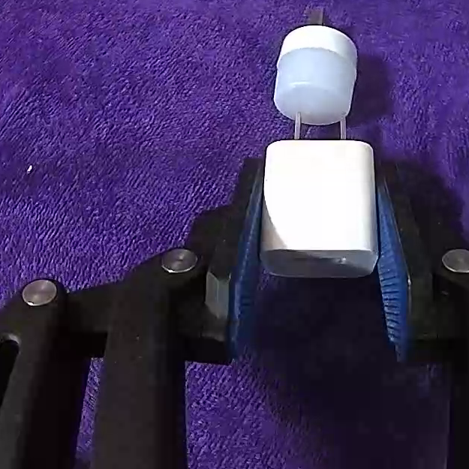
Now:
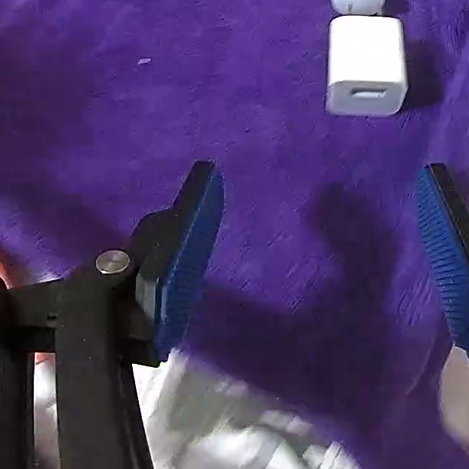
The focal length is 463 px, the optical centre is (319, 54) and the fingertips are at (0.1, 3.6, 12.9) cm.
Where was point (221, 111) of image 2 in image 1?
[120, 256]
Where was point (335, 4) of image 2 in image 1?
[280, 109]
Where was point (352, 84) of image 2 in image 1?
[293, 252]
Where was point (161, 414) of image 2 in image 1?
out of view
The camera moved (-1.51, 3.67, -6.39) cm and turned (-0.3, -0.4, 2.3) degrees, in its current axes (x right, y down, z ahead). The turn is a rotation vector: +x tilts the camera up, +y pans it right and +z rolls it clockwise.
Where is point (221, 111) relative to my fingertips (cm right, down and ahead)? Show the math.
Match in image 1: (120, 256)
Lens distortion: too large to triangulate
Depth by eye ~ 17.7 cm
Right of the camera = (x - centre x) * depth / focal length = (221 - 319) * 17.7 / 463 = -3.7 cm
Down from the camera = (y - centre y) * depth / focal length = (111 - 54) * 17.7 / 463 = 2.2 cm
From the fingertips = (right, down, depth) - fingertips = (-3.7, 2.2, 17.7) - (0.1, 3.6, 12.9) = (-3.8, -1.4, 4.8) cm
If I closed now, would that point be between the fingertips? no
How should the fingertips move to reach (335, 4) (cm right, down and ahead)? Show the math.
Match in image 1: (280, 109)
Lens distortion: small
With the camera's turn undone = (280, 109) rotated by (0.3, 0.4, -2.3) degrees = (285, 108)
Shift in y = 108 - 4 = 104 px
Pixels from centre = 108 - 54 = 54 px
Depth = (focal length * move down - pixels from centre * move ahead) / shift = (463 * 3.67 - 54 * (-6.39)) / 104 = (1699.21 - (-345.06)) / 104 = 2044.27 / 104 = 19.7 cm
Right of the camera = (x - centre x) * depth / focal length = (335 - 319) * 19.7 / 463 = 0.7 cm
Down from the camera = (y - centre y) * depth / focal length = (4 - 54) * 19.7 / 463 = -2.1 cm
From the fingertips = (right, down, depth) - fingertips = (0.7, -2.1, 19.7) - (0.1, 3.6, 12.9) = (0.6, -5.7, 6.8) cm
If I closed now, would that point be between the fingertips? no
